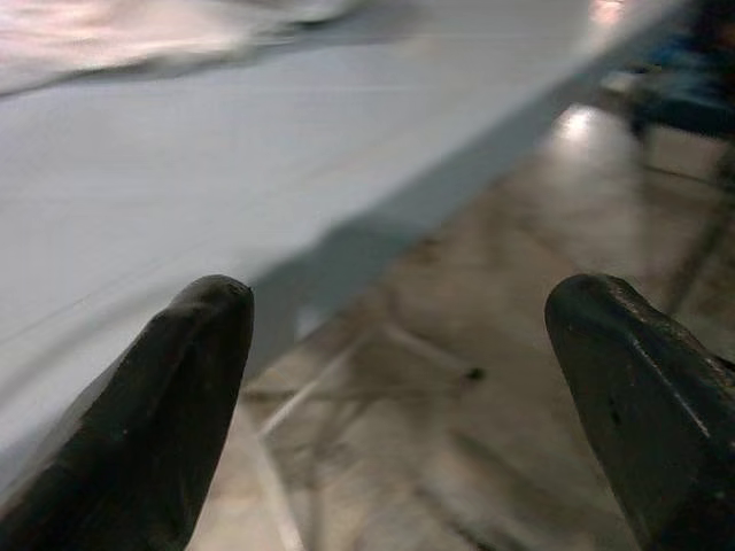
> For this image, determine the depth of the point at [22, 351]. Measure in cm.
13.8 centimeters
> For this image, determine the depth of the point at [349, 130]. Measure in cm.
23.9 centimeters
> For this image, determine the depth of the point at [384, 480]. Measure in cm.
84.0 centimeters
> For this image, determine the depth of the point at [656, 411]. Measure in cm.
6.6 centimeters
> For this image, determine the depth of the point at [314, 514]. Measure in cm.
80.3 centimeters
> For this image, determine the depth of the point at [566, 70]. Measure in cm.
29.6 centimeters
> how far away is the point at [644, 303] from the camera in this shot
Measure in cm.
8.3 centimeters
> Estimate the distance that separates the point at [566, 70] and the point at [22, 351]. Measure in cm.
31.5 centimeters
